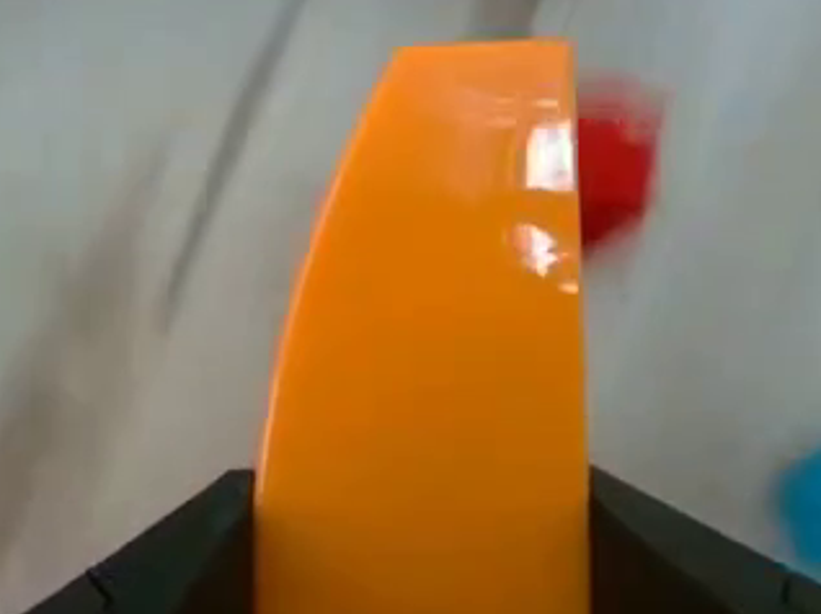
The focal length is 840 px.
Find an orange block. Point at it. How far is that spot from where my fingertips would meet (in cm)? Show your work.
Where the fingertips would meet: at (415, 500), depth ~ 11.0 cm
Orange block: at (437, 398), depth ~ 9.1 cm
Forward = object depth - fingertip depth = 9.1 - 11.0 = -1.9 cm
Right of the fingertips ~ 0.1 cm
Down from the fingertips ~ -1.4 cm
Distance = sqrt(forward**2 + right**2 + down**2) = sqrt((-1.9)**2 + 0.1**2 + (-1.4)**2) = 2.4 cm
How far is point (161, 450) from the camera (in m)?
0.16
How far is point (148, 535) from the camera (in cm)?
8.4
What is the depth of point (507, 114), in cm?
9.6
